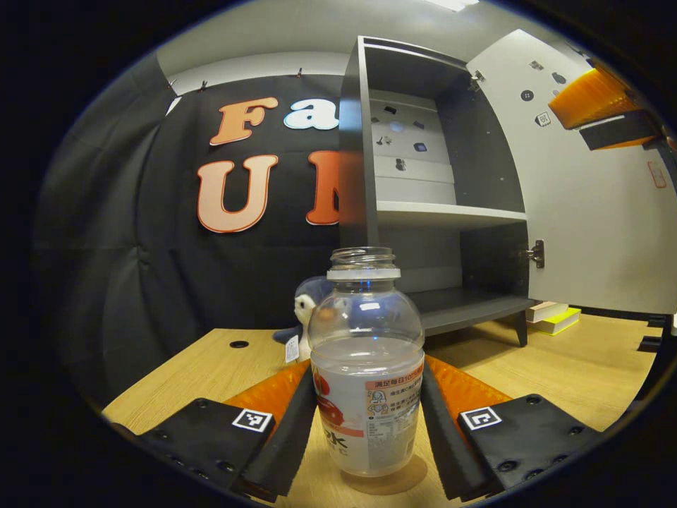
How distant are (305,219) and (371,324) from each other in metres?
0.683

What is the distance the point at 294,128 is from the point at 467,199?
2.418 ft

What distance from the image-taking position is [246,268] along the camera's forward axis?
2.412 feet

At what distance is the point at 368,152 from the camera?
12.33 inches

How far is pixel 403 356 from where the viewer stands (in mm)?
95

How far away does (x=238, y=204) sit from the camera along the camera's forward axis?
739 mm

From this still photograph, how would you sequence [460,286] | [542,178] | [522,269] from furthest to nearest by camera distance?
[460,286]
[522,269]
[542,178]

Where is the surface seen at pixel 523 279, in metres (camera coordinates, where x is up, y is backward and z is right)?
(-0.062, -0.363, 0.397)

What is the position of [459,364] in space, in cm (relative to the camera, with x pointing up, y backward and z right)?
(-26.5, -36.8, 24.6)

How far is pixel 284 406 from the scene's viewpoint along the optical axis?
0.278 ft

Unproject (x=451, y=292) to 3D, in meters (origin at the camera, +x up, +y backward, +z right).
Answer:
(-0.116, -0.528, 0.294)

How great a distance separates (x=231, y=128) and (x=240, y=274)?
719 mm

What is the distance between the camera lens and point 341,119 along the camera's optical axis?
596mm

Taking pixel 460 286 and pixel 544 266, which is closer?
pixel 544 266

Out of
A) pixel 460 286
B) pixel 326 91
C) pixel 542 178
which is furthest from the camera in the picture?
pixel 326 91

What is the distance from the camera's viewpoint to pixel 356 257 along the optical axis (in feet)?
0.368

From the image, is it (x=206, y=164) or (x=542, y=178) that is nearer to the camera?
(x=542, y=178)

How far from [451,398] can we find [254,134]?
1038 mm

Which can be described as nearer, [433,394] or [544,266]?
[433,394]

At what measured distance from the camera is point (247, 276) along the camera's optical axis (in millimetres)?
736

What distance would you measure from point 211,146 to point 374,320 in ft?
3.376

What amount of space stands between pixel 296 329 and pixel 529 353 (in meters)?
0.519

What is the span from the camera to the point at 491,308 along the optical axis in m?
0.341
